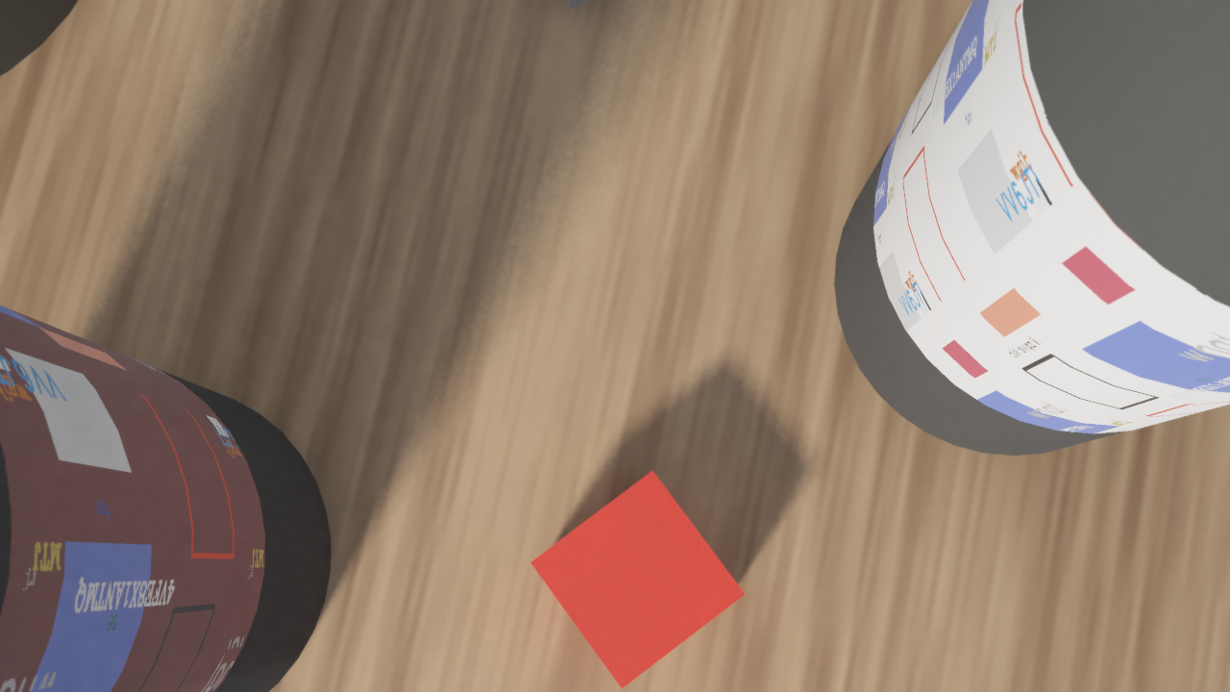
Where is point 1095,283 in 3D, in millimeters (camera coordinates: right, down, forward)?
(46, -6, 124)

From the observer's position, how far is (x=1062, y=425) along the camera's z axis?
0.179 m

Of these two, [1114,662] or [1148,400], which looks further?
[1114,662]

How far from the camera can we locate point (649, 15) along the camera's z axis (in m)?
0.238

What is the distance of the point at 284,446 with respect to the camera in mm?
218

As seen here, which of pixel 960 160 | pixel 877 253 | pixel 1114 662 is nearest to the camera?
pixel 960 160

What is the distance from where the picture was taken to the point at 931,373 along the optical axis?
191mm

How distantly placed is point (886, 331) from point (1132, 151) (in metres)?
0.096

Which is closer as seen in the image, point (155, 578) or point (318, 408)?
point (155, 578)

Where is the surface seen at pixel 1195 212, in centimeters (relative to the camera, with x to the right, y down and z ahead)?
(4.5, -1.0, 10.1)

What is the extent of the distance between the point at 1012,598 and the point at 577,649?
74 mm

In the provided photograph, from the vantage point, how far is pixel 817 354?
0.227m

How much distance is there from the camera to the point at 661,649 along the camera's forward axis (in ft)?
0.646

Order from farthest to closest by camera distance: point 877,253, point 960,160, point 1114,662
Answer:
point 1114,662
point 877,253
point 960,160

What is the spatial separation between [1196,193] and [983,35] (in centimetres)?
3.7

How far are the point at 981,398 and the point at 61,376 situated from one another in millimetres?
119

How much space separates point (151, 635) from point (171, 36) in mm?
133

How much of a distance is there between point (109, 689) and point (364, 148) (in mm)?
121

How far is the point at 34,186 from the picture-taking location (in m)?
0.235

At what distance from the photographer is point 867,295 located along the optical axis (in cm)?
20.2

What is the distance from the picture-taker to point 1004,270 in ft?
0.462

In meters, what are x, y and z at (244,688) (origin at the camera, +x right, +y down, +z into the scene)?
(-0.056, 0.052, 0.198)
